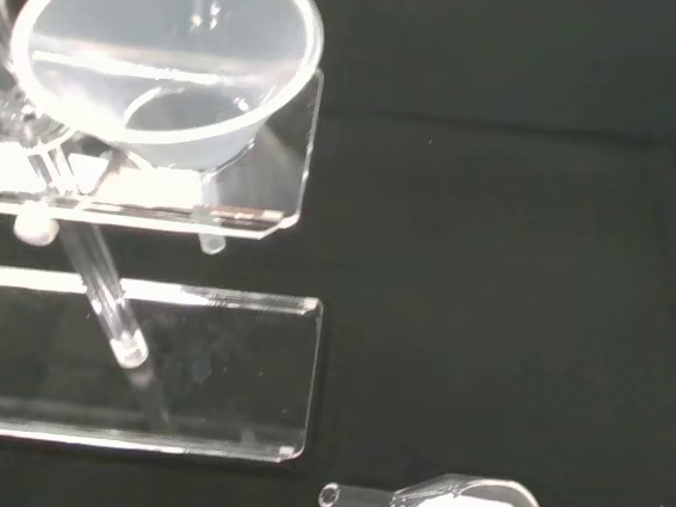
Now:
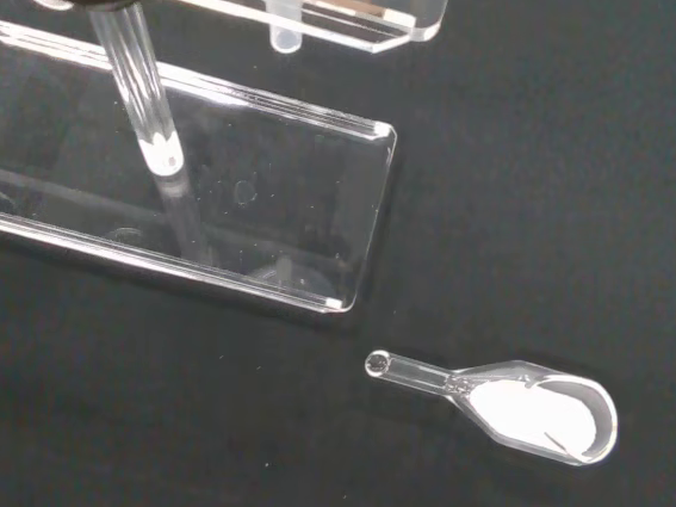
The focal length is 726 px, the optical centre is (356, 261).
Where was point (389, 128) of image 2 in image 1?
[316, 301]
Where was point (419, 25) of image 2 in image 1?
[284, 216]
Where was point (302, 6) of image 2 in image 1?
[214, 217]
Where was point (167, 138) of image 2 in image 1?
[132, 335]
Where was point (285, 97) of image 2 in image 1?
[228, 290]
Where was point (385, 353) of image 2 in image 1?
[334, 486]
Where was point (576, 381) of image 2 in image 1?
[498, 483]
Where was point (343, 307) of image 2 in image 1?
[295, 452]
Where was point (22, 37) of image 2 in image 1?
[7, 276]
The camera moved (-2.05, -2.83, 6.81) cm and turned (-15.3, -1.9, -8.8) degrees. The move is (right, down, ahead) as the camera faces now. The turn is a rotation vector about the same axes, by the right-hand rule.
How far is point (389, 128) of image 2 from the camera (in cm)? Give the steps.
Match in image 1: (316, 301)
Lens distortion: small
With the camera's turn undone = (316, 301) rotated by (15.3, 1.9, 8.8) degrees = (349, 101)
Shift in x = 349 - 389 = -40 px
Pixels from centre = 349 - 356 = -7 px
Depth = (focal length · move right - pixels from centre · move ahead) / shift = (726 · (-2.05) - (-7) · 6.81) / (-40) = (-1488.3 - (-47.67)) / (-40) = -1440.63 / (-40) = 36.0 cm
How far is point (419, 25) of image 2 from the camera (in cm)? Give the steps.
Match in image 1: (284, 216)
Lens distortion: small
With the camera's turn undone = (284, 216) rotated by (15.3, 1.9, 8.8) degrees = (329, 5)
Shift in x = 329 - 419 = -90 px
Pixels from centre = 329 - 356 = -27 px
Depth = (focal length · move right - pixels from centre · move ahead) / shift = (726 · (-2.05) - (-27) · 6.81) / (-90) = (-1488.3 - (-183.87)) / (-90) = -1304.43 / (-90) = 14.5 cm
